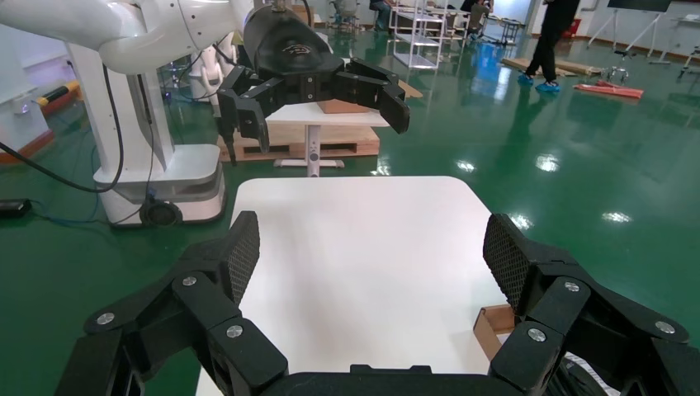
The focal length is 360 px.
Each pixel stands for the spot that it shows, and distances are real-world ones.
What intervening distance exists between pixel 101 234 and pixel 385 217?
5.639ft

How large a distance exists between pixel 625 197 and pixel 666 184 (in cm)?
42.2

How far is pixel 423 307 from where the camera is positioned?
591 mm

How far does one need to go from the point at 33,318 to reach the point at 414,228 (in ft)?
5.25

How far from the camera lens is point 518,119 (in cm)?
342.0

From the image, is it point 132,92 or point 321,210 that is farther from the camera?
point 132,92

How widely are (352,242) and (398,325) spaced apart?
0.21 meters

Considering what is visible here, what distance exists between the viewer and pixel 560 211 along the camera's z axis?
2.21 metres

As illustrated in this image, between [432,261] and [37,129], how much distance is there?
3171 mm

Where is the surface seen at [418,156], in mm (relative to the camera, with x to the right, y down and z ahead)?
(514, -352, 2779)

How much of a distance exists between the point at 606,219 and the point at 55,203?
3.25 meters

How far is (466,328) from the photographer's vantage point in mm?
557

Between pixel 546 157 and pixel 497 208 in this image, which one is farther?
pixel 546 157

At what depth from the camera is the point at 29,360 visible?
1.28m

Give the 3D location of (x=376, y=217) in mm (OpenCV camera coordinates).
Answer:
(52, 34, 792)

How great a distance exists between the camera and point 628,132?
3210mm

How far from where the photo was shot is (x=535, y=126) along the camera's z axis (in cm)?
327.5

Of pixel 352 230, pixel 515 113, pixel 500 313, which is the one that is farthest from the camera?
pixel 515 113

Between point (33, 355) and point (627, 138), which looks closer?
point (33, 355)

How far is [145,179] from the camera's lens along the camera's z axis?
1.65m

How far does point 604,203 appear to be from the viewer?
89.90 inches

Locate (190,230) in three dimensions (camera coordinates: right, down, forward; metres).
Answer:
(-0.851, 0.151, 1.888)

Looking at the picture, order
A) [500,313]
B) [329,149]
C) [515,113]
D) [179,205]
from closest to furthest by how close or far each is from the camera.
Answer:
[500,313]
[179,205]
[329,149]
[515,113]
